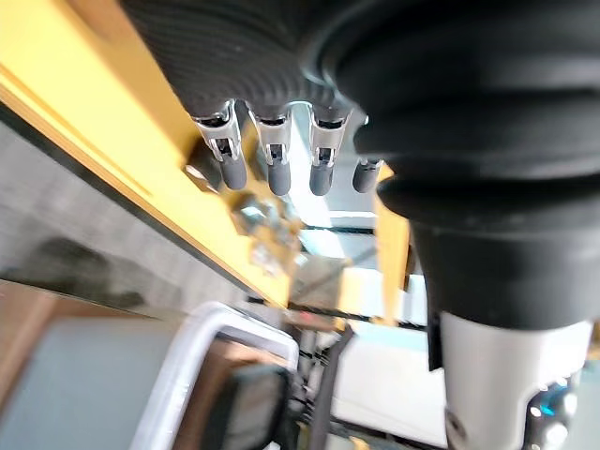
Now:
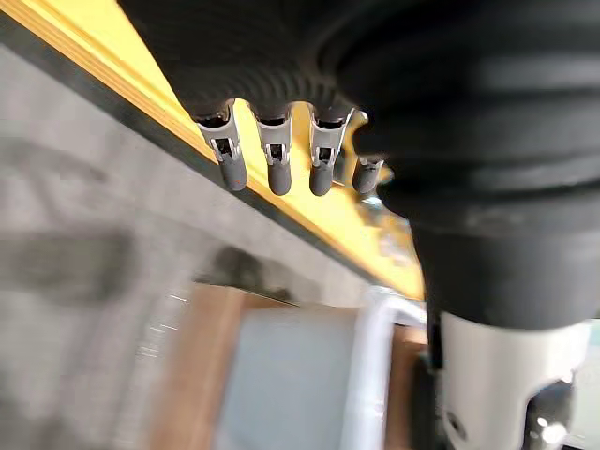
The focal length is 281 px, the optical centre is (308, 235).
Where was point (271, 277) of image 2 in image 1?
[119, 278]
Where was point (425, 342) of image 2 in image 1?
[248, 358]
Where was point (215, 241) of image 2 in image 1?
[42, 230]
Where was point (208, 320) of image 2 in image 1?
[6, 326]
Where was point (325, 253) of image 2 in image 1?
[195, 257]
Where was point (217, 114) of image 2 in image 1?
on the gripper
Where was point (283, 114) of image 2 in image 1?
on the gripper
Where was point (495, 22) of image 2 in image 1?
on the gripper
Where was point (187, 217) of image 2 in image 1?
[1, 193]
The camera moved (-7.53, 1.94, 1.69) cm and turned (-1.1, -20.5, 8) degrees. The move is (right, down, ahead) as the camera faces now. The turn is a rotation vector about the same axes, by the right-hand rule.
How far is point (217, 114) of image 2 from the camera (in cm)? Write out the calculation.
In image 1: it moves with the camera, so can't triangulate
Estimated depth ≈ 11.2 cm
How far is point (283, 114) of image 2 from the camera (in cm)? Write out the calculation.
In image 1: it moves with the camera, so can't triangulate
Estimated depth ≈ 11.7 cm
